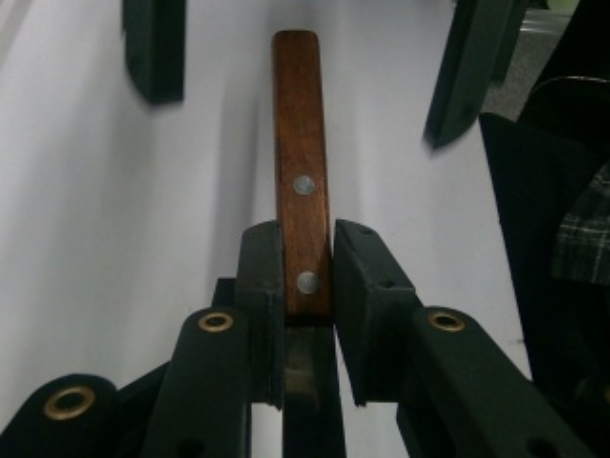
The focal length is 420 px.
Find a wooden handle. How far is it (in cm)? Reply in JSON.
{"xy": [300, 170], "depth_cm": 9.5}
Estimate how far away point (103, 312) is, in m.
0.158
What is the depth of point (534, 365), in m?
0.253
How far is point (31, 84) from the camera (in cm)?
20.0
